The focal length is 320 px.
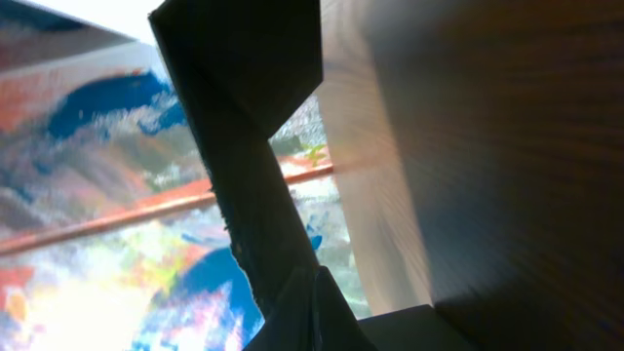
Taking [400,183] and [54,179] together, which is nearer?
[400,183]

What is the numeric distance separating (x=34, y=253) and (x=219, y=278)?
0.59m

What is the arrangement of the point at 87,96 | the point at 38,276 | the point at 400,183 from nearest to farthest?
1. the point at 400,183
2. the point at 87,96
3. the point at 38,276

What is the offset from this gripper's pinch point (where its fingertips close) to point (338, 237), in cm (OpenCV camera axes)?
(9.8, 17.5, 95.3)

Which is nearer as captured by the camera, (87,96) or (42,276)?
(87,96)

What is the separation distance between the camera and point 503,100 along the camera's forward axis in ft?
0.37

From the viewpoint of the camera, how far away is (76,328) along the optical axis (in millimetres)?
1085

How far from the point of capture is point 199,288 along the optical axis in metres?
1.07

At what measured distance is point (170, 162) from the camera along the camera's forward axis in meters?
0.94

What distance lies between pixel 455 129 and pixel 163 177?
94.8 centimetres

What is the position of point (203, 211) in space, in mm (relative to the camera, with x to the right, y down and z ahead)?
(-332, 116, 990)

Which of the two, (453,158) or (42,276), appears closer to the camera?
(453,158)

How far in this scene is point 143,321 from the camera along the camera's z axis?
1090 mm

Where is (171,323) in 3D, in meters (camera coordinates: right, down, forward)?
(-0.483, 0.522, 1.098)

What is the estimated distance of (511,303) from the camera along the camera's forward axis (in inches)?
5.79

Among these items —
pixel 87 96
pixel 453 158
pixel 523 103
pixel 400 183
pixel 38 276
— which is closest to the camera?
pixel 523 103

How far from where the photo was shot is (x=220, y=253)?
1.03 metres

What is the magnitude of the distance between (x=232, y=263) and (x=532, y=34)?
106.3cm

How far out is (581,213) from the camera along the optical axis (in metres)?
0.09

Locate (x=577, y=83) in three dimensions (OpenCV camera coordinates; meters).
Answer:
(0.071, -0.024, 0.082)

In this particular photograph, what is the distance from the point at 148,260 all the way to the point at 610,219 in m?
1.15

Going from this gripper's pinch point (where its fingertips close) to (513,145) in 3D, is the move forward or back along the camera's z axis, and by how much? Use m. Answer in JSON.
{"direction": "forward", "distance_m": 0.020}

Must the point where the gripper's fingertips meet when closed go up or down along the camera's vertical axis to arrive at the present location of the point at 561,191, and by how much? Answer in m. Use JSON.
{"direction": "up", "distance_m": 0.029}

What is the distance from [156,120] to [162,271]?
49.8 cm

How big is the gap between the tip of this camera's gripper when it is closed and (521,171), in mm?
88

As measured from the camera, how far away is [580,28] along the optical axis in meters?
0.08

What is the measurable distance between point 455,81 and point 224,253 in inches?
39.55
